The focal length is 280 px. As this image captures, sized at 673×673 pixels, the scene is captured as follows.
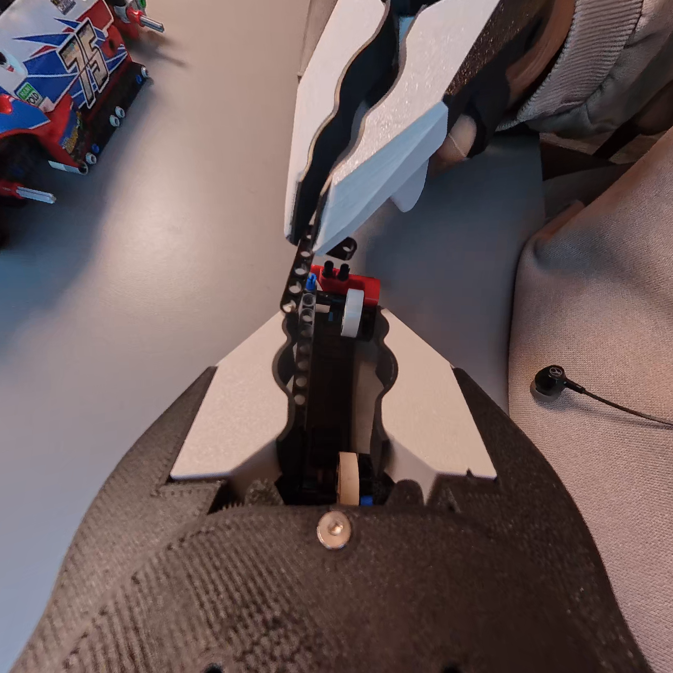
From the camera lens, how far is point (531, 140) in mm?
235

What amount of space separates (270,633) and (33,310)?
184mm

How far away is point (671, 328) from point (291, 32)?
1.063ft

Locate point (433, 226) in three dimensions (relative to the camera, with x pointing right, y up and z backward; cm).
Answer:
(6.7, 7.6, -19.4)

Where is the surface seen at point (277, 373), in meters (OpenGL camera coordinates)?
(-0.020, -0.012, -0.095)

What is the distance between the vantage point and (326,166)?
0.116 metres

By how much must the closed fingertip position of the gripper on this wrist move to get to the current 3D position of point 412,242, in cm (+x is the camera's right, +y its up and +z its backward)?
(5.1, 4.8, -3.5)

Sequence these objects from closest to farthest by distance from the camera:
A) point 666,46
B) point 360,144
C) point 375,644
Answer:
point 375,644, point 360,144, point 666,46

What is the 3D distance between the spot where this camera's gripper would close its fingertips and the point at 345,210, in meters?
0.057

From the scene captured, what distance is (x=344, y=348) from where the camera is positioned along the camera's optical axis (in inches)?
6.01

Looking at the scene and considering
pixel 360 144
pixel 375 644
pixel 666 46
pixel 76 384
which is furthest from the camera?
pixel 666 46

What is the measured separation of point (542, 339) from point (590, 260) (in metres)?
0.047

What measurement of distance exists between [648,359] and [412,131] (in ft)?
0.439

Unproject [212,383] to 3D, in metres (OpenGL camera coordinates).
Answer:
(-0.038, -0.014, -0.087)

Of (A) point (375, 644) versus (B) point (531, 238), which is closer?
(A) point (375, 644)

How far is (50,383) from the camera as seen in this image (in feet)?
0.436

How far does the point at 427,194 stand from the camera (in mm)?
202

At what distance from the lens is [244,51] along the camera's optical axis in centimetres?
21.7

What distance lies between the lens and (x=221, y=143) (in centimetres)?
18.9

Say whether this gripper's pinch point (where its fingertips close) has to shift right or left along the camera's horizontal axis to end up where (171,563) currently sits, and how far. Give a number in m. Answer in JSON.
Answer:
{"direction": "left", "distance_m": 0.027}

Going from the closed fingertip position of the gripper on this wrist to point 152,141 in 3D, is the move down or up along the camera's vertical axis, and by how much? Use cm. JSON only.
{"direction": "up", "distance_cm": 11.1}

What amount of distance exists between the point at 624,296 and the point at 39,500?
0.276m

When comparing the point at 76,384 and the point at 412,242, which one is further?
the point at 412,242

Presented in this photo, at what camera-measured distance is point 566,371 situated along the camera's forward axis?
139mm

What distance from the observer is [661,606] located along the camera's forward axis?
0.312ft

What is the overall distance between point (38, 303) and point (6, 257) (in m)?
0.032

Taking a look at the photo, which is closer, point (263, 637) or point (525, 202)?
point (263, 637)
